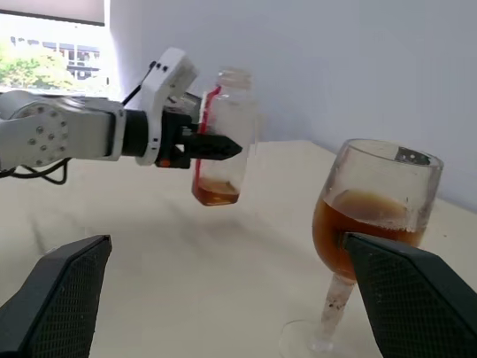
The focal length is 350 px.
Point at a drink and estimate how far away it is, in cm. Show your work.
Position in the image: (360, 212)
Endpoints: (317, 251), (401, 204)
Span in pixels = √((401 - 317)² + (251 - 204)²) = 96 px
Actual span ≈ 6.8 cm
Depth = focal length · actual span / span in pixels = 350 · 6.8 / 96 = 24.8 cm
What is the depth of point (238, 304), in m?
0.35
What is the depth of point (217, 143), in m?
0.39
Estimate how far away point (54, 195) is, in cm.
50.8
